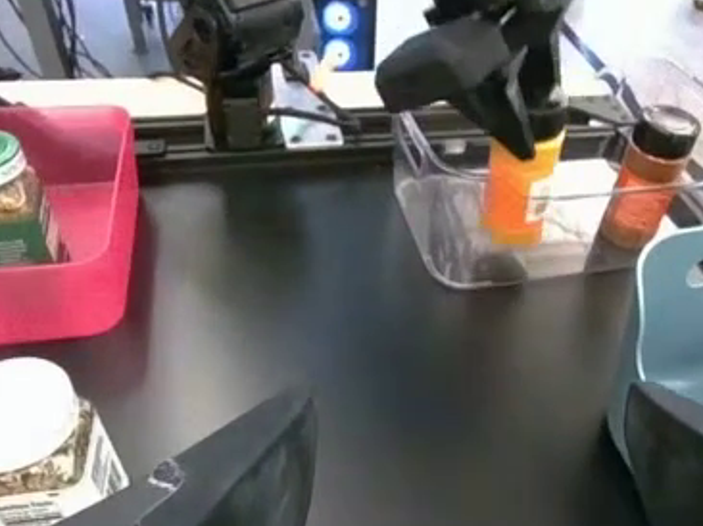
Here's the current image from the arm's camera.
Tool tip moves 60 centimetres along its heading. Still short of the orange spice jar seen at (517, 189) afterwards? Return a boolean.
False
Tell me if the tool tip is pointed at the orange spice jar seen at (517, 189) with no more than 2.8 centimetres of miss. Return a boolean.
False
